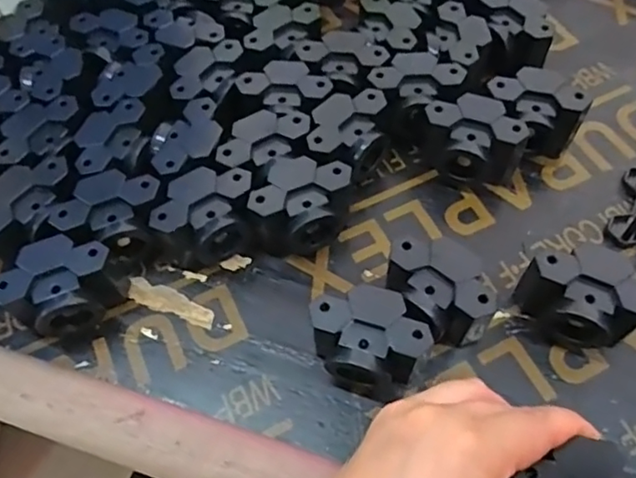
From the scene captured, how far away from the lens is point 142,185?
12.30 inches

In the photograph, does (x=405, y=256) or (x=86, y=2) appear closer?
(x=405, y=256)

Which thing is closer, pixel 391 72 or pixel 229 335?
pixel 229 335

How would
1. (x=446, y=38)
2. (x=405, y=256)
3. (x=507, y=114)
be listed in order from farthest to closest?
(x=446, y=38)
(x=507, y=114)
(x=405, y=256)

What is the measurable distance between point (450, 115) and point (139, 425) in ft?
0.765

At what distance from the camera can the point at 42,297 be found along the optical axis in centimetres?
28.5

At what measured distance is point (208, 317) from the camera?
318 mm

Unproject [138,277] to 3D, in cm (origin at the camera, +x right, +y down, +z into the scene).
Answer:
(-10.2, 2.2, 33.2)

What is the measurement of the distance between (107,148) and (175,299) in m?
0.095

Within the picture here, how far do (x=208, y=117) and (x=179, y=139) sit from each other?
0.021m

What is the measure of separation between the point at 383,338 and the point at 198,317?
10.8 cm

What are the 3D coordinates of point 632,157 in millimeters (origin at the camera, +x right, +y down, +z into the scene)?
(195, -51, 360)

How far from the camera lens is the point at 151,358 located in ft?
1.007

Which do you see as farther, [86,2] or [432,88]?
[86,2]

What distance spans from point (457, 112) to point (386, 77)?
48 mm

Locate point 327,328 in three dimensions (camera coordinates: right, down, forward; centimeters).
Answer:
(0.4, 4.2, 27.1)

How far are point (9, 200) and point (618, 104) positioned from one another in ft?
1.241

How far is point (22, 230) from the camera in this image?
1.010 feet

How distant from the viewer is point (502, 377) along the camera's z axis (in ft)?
0.973

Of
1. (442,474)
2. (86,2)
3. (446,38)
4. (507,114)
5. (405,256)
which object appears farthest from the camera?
(86,2)

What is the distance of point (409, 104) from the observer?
1.139ft

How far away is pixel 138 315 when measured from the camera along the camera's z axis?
0.319m

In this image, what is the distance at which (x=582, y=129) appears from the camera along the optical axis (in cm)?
37.3
